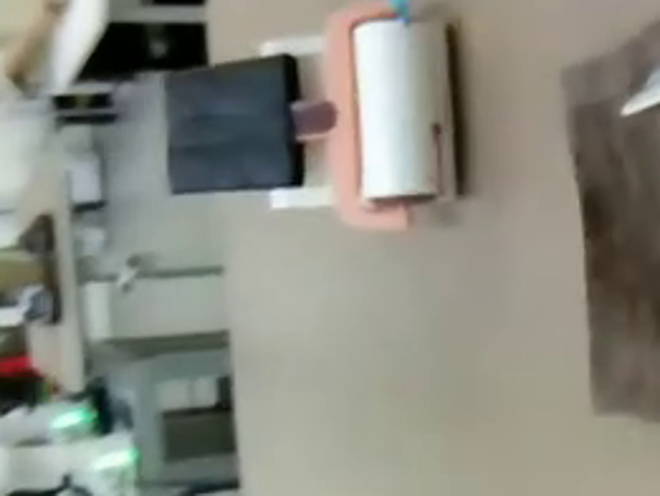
the roller located at x=388, y=115 camera depth - 0.530 m
point x=287, y=406 depth from viewpoint - 0.842 m
farther from camera (point x=317, y=170 vs point x=615, y=259) - Point x=317, y=170
nearer of point x=21, y=87 and point x=322, y=82 - Point x=322, y=82
Euclidean distance point x=322, y=82 to the roller located at x=388, y=115 - 0.061 m
estimated 3D distance, point x=615, y=259 to point x=287, y=406 - 0.489 m
point x=656, y=363 z-depth - 0.381 m
distance between point x=251, y=158 and point x=317, y=170 - 0.042 m
